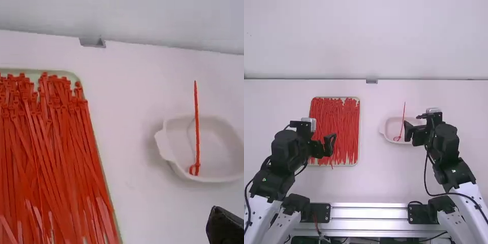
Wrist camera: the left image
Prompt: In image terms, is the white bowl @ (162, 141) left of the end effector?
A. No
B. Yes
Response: A. No

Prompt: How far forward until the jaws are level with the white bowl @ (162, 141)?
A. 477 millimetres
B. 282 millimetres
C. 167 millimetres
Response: B. 282 millimetres

